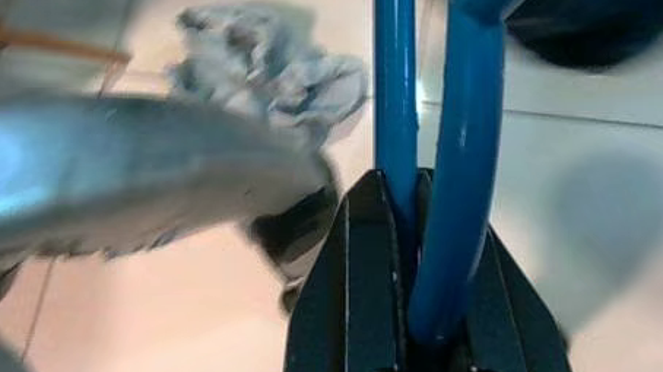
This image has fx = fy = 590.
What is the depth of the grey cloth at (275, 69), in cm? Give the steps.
Actual span ~ 30.2 cm
Edges: (184, 37), (363, 101)
Apparent span = sqrt((363 - 184)**2 + (101 - 37)**2) = 190 px
Distance from the camera = focal length * actual span / apparent span = 590 * 30.2 / 190 = 93.8 cm
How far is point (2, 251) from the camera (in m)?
0.26
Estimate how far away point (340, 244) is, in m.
0.08
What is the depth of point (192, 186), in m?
0.34
